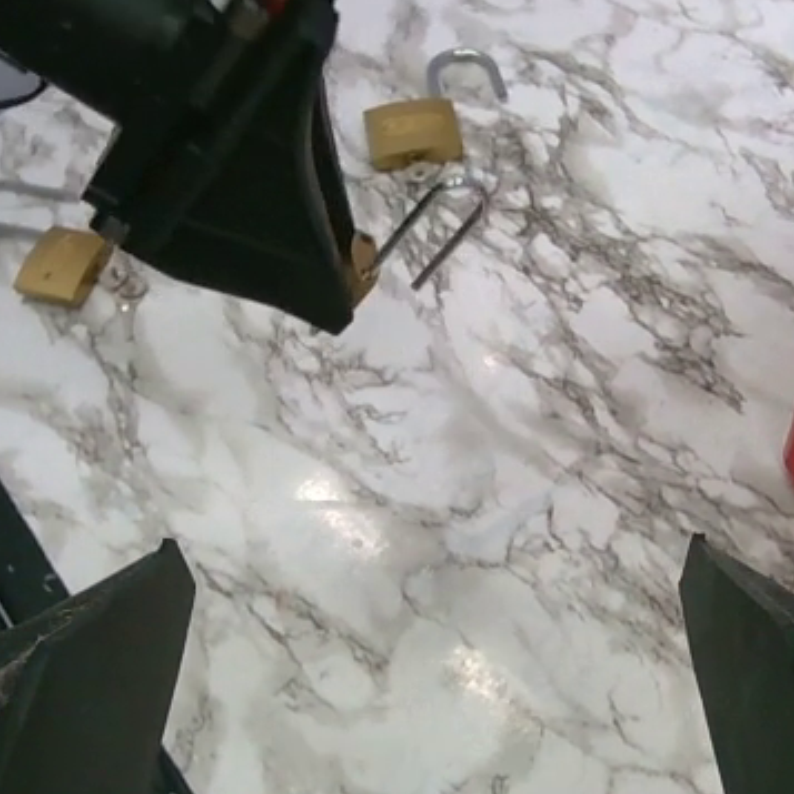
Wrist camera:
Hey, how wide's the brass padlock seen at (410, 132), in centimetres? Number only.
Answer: 7
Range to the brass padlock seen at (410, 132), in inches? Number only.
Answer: 24
